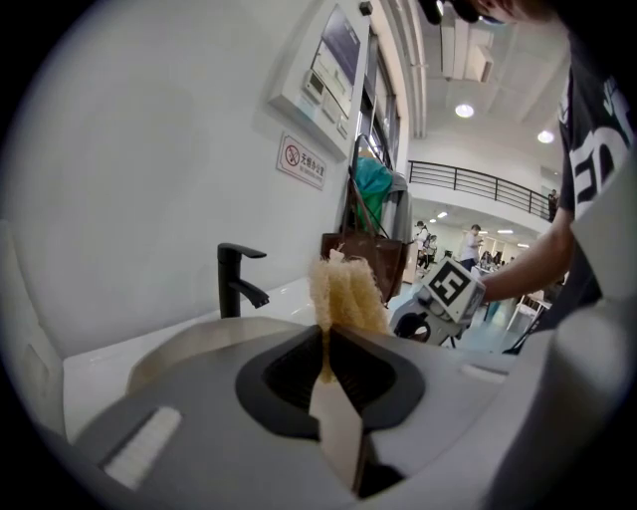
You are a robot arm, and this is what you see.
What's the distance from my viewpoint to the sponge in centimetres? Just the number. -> 11.4
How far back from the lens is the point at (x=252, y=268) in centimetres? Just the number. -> 39.8
